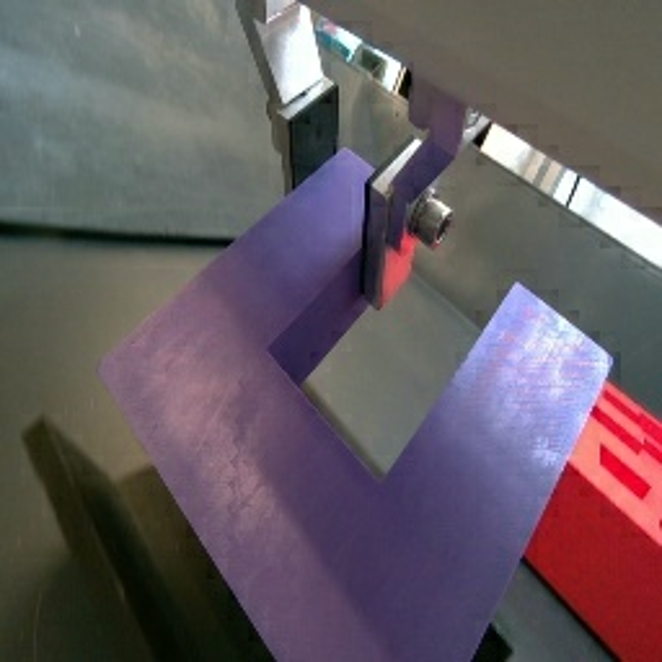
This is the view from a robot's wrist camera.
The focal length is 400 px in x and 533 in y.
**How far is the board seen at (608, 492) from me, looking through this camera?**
Roughly 20.6 cm from the viewpoint.

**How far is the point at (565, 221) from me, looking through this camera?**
Roughly 48.1 cm from the viewpoint.

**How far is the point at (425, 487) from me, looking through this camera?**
Roughly 14.0 cm from the viewpoint.

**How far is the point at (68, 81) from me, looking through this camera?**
Roughly 25.2 cm from the viewpoint.

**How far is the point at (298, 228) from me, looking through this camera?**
Roughly 19.3 cm from the viewpoint.

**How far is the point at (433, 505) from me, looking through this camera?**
Roughly 13.7 cm from the viewpoint.

